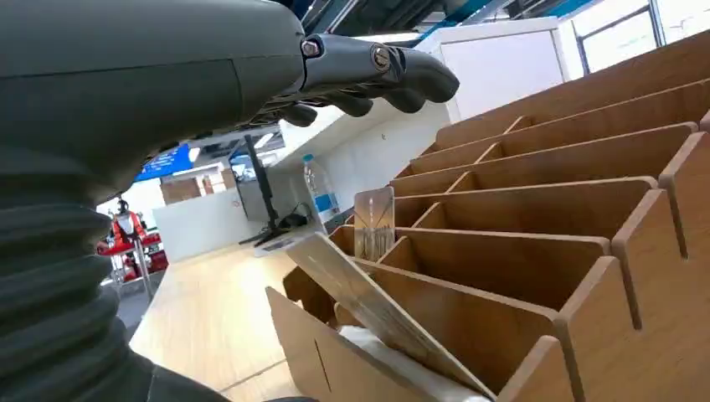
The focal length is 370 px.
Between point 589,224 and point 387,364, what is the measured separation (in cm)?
7.3

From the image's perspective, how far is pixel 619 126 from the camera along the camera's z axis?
132 millimetres

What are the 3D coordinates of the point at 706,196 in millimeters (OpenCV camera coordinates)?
(90, -2, 92)

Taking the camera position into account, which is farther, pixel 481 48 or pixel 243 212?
pixel 243 212

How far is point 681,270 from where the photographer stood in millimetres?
88

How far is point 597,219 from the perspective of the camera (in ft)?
0.34

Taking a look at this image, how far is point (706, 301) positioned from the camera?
0.307 ft

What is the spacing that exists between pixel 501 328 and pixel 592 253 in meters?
0.03

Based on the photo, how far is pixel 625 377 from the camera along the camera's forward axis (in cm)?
8.0

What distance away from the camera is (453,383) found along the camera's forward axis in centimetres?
9.1

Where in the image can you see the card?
(380, 322)

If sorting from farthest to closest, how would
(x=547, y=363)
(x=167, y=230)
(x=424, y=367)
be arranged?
(x=167, y=230), (x=424, y=367), (x=547, y=363)

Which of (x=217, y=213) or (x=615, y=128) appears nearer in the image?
(x=615, y=128)

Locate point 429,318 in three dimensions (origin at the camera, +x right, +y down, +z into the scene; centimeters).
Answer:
(2.5, 3.8, 12.1)

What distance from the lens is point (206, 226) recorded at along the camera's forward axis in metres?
1.54

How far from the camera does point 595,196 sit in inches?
4.03

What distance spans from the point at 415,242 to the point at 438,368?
0.235 ft

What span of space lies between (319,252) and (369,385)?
0.175ft
